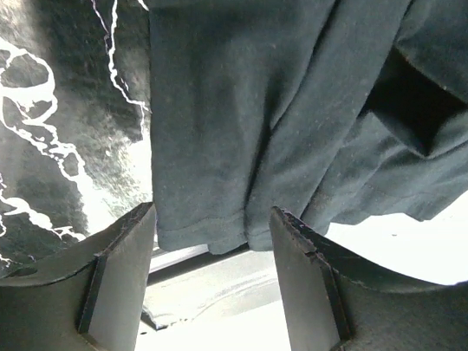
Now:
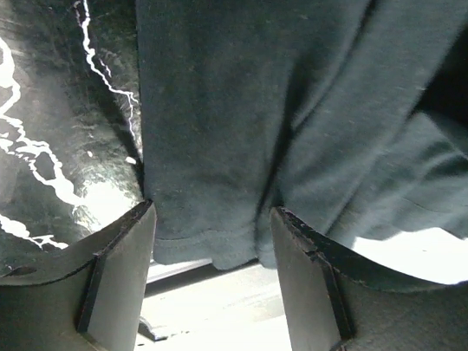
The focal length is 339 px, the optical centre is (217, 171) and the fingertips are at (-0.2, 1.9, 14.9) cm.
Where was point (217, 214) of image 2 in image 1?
[212, 203]
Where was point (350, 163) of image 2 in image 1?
[318, 154]
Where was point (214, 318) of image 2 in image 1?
[210, 305]
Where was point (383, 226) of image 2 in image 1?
[353, 211]
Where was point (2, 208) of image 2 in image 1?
[32, 202]
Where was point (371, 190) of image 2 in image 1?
[336, 176]
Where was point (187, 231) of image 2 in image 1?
[187, 221]
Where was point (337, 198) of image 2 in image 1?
[309, 183]
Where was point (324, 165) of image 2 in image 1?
[297, 156]
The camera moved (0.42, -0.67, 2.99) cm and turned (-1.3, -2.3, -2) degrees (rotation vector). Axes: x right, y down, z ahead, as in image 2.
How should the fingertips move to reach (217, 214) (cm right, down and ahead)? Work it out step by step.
In image 1: (212, 203)
Lens distortion: small
With the camera's turn undone = (212, 203) rotated by (1.3, 2.3, 2) degrees = (225, 195)
Parallax in y = 195 - 214 = -19 px
Pixels from centre = 195 - 171 = 24 px
Depth = (focal length · move down - pixels from centre · move ahead) / parallax = (339 · (-0.67) - 24 · 2.99) / (-19) = (-227.13 - 71.76) / (-19) = -298.89 / (-19) = 15.7 cm
Right of the camera = (x - centre x) · depth / focal length = (217 - 217) · 15.7 / 339 = 0.0 cm
Down from the camera = (y - centre y) · depth / focal length = (214 - 171) · 15.7 / 339 = 2.0 cm
Offset = (right, down, depth) - fingertips = (0.0, 2.0, 15.7) - (-0.2, 1.9, 14.9) = (0.2, 0.1, 0.8) cm
Between the fingers? yes
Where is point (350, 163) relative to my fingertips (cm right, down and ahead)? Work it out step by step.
In image 1: (318, 154)
Lens distortion: small
With the camera's turn undone = (318, 154) rotated by (1.3, 2.3, 2) degrees = (334, 150)
Parallax in x = 334 - 350 = -16 px
Pixels from centre = 334 - 217 = 117 px
Depth = (focal length · move right - pixels from centre · move ahead) / parallax = (339 · 0.42 - 117 · 2.99) / (-16) = (142.38 - 349.83) / (-16) = -207.45 / (-16) = 13.0 cm
Right of the camera = (x - centre x) · depth / focal length = (350 - 217) · 13.0 / 339 = 5.1 cm
Down from the camera = (y - centre y) · depth / focal length = (163 - 171) · 13.0 / 339 = -0.3 cm
Offset = (right, down, depth) - fingertips = (5.1, -0.3, 13.0) - (-0.2, 1.9, 14.9) = (5.3, -2.2, -1.9) cm
Between the fingers? no
